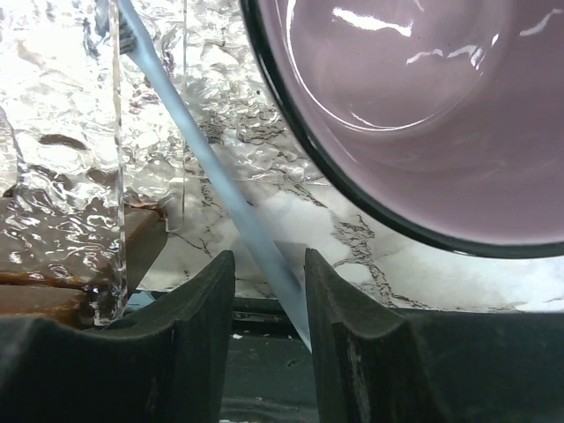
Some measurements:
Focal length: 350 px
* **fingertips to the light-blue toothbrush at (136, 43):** 10cm
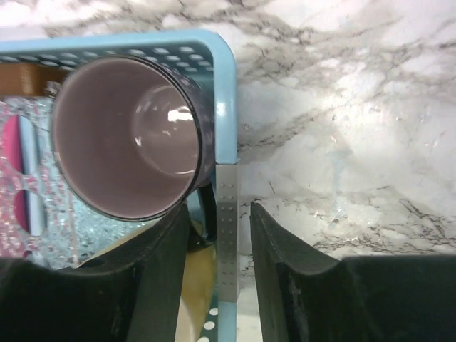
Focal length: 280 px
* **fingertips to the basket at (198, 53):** 9cm
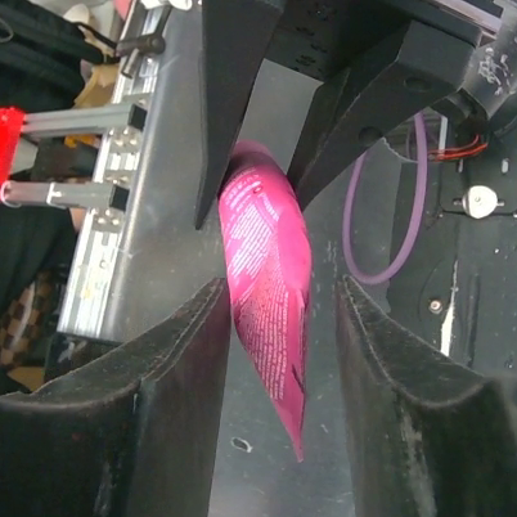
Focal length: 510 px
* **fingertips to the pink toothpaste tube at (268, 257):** 1cm
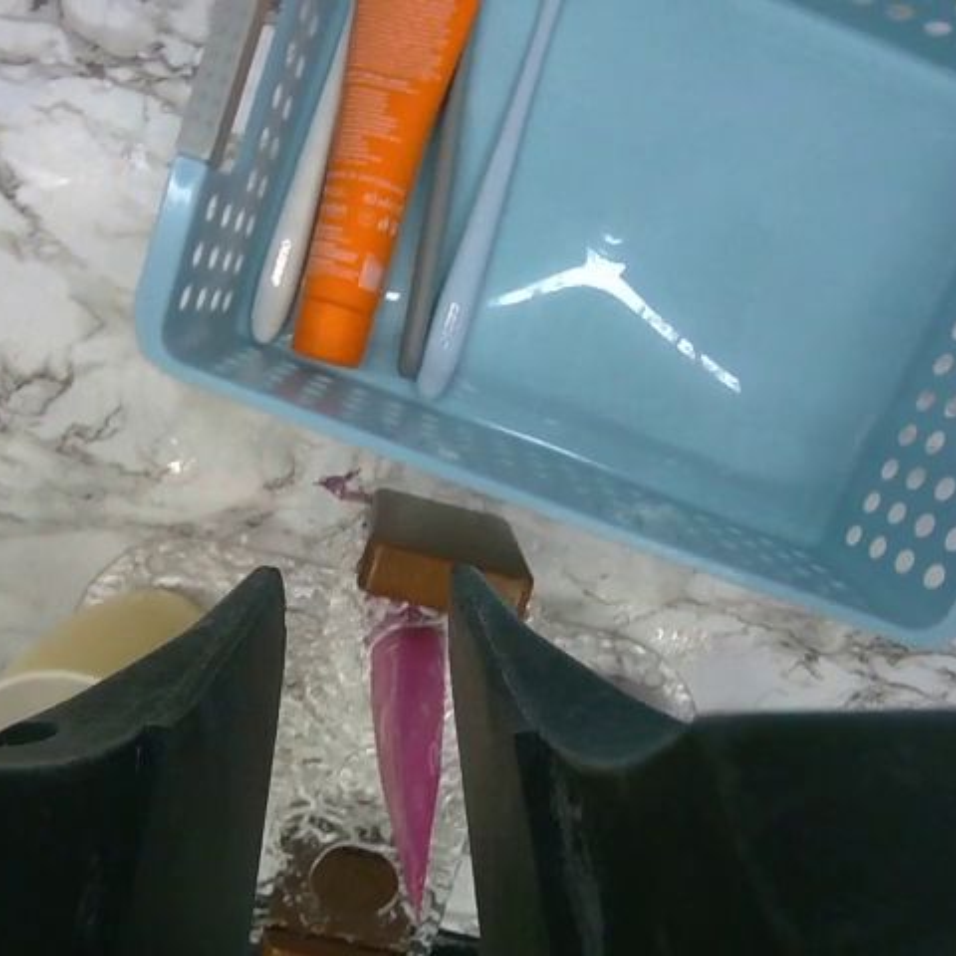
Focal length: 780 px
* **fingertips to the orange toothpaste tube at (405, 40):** 22cm
